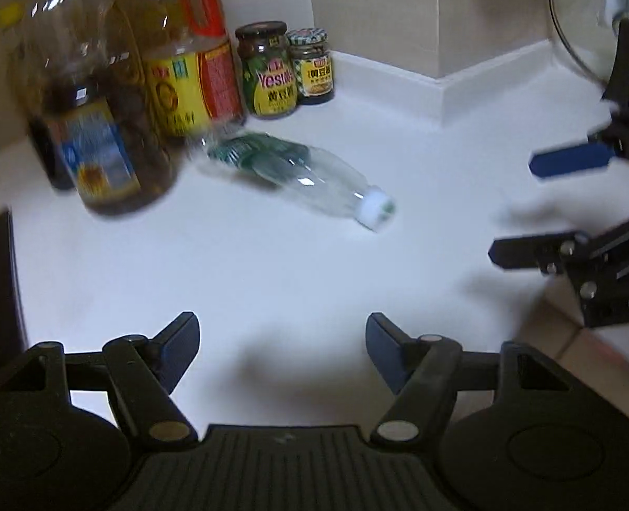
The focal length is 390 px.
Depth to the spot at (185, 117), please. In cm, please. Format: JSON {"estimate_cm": 41.8}
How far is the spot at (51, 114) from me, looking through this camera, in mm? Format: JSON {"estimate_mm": 278}
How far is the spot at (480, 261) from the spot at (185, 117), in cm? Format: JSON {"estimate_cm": 35.2}
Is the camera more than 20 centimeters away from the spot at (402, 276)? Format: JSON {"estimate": true}
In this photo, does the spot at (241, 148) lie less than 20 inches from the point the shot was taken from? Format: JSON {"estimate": true}
